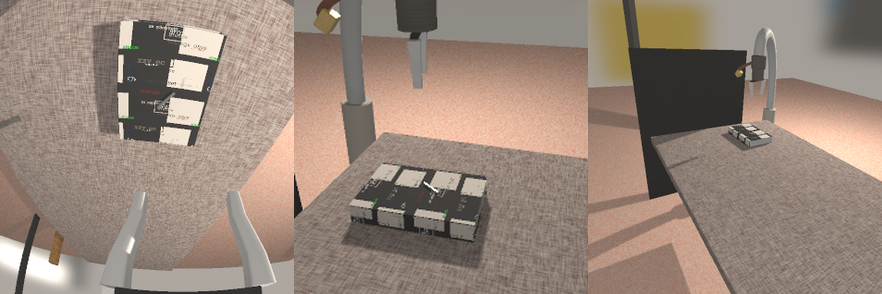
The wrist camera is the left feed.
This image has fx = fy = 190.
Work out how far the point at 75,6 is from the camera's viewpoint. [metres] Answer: 0.223
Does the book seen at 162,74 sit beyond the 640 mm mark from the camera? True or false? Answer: False.
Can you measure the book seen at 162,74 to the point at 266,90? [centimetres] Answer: 18.4
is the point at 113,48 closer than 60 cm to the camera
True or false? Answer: True.
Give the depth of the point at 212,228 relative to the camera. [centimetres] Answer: 203.8
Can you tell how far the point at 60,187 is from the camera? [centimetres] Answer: 54.9
